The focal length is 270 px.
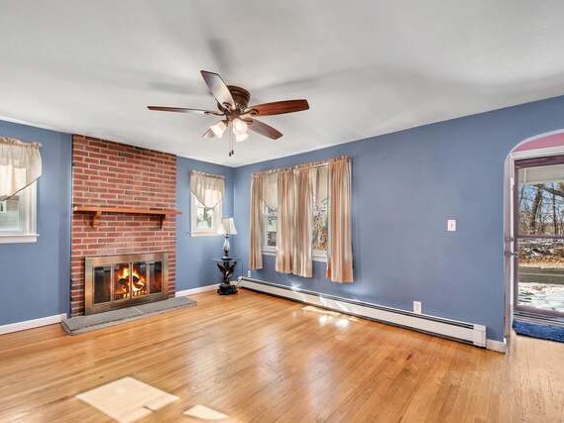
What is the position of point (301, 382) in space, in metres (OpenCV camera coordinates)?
(0.16, 1.38, 2.20)

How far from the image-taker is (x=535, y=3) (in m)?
1.50

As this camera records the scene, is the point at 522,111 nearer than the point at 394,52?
No

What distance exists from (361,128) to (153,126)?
2576 mm

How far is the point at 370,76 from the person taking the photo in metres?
2.23

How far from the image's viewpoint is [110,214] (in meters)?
3.88

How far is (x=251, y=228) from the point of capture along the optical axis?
5.11 meters

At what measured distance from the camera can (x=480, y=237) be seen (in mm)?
2946

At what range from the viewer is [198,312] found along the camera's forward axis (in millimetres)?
3878

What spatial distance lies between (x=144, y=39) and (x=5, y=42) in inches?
36.4

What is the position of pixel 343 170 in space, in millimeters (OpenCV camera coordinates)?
(884, -585, 3957)

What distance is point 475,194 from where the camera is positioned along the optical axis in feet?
9.80

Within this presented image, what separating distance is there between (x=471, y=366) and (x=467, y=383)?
0.35 m

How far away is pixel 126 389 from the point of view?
207cm

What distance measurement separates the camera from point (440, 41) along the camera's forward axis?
181 cm

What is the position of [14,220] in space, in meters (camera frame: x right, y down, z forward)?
(-3.18, 0.11, 3.18)

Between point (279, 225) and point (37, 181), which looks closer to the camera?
point (37, 181)

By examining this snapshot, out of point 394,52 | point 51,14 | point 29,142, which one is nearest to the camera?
point 51,14

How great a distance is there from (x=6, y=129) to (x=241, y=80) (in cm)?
300

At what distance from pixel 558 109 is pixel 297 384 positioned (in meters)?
3.40

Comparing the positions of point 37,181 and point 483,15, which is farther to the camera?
point 37,181

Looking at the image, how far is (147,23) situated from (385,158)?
3023 mm

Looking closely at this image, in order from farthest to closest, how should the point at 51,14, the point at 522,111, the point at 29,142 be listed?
1. the point at 29,142
2. the point at 522,111
3. the point at 51,14
